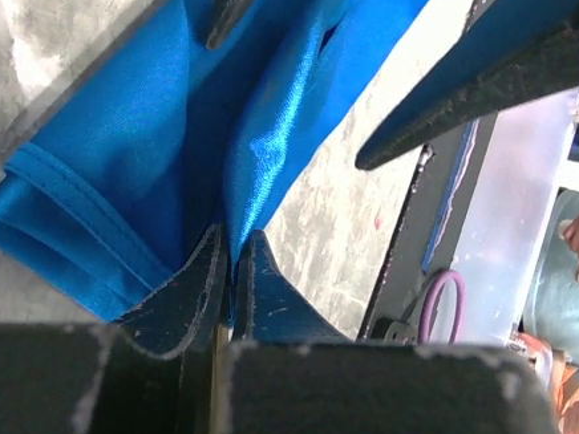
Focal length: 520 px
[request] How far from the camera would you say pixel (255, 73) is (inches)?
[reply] 7.0 inches
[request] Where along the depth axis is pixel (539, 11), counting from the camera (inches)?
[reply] 4.6 inches
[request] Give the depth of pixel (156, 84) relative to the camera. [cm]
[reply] 14.5 centimetres
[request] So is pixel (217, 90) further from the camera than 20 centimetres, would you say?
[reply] nope
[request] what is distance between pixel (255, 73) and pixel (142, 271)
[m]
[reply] 0.078 metres
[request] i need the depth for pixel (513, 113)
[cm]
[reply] 50.5 centimetres
